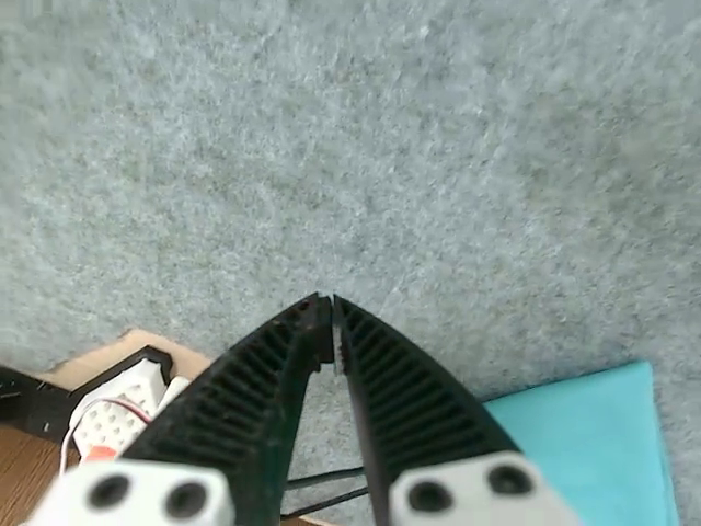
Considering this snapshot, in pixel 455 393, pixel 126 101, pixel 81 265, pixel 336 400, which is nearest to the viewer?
pixel 455 393

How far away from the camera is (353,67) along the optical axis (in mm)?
208

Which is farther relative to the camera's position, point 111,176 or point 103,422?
point 103,422

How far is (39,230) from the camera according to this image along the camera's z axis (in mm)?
242

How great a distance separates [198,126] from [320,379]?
0.480 feet

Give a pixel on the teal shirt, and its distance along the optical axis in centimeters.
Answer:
(581, 438), 27.1 centimeters

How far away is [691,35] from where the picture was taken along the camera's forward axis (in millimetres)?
200

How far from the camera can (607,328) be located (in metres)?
0.260

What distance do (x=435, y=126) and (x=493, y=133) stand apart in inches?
1.01

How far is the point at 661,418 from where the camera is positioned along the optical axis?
0.931ft

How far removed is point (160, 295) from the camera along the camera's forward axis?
0.256 metres

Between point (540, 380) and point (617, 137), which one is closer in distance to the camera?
point (617, 137)

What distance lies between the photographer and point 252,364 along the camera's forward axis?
4.25 inches

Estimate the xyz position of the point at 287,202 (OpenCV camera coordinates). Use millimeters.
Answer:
(-27, -25, 233)

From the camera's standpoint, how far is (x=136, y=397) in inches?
10.23

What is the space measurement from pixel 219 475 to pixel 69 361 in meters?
0.239

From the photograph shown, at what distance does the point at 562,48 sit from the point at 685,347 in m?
0.173

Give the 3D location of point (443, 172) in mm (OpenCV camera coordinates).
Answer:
(45, -38, 226)
